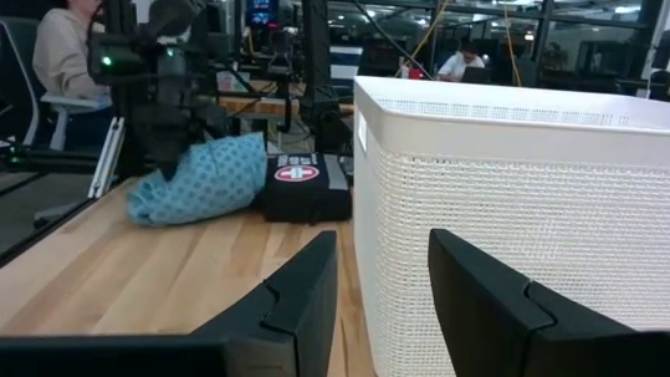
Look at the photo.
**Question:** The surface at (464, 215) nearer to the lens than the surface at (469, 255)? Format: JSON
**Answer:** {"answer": false}

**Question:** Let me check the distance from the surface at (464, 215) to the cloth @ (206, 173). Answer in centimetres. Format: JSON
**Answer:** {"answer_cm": 42.7}

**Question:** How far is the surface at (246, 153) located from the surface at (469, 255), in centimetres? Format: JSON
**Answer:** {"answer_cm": 57.2}

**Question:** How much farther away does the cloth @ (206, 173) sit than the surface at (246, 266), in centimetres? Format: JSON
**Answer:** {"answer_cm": 9.7}

